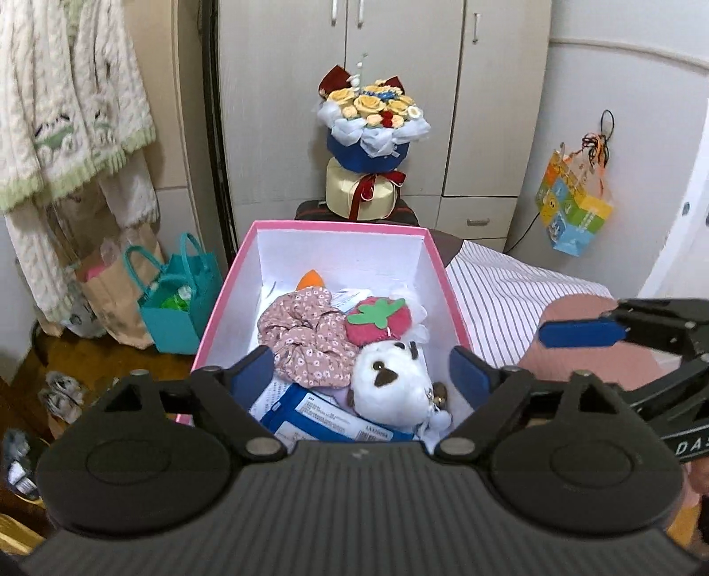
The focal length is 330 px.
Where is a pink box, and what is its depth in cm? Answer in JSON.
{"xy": [375, 257], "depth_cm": 39.3}
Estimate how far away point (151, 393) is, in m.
0.075
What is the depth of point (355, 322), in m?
0.299
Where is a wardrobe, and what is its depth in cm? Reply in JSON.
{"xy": [471, 60], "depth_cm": 81.0}
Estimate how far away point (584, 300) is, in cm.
46.2
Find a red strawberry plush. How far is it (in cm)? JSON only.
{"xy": [375, 318], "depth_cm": 30.4}
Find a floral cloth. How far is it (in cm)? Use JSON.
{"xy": [304, 331], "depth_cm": 29.5}
